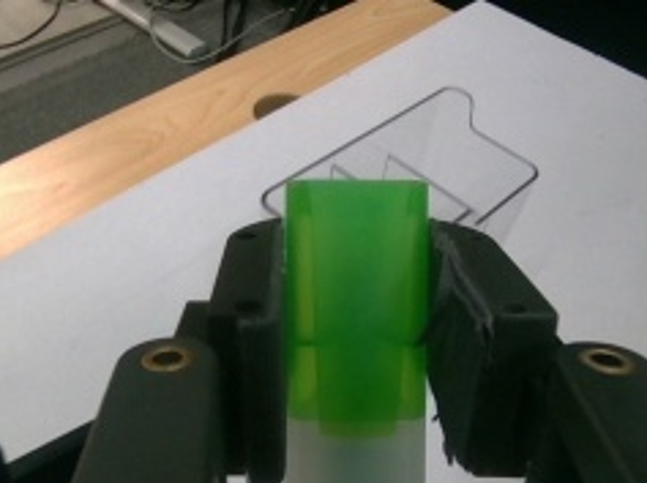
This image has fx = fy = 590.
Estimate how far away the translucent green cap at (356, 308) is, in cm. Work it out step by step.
Physical size ≈ 4.4 cm
Edges: (356, 181), (356, 435)
Size in the image = 435 − 181 = 254 px
Depth = focal length × physical size ÷ size in the image = 590 × 4.4 ÷ 254 = 10.2 cm
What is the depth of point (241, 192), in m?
0.383
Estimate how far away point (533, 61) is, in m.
0.505
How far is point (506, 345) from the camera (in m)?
0.082
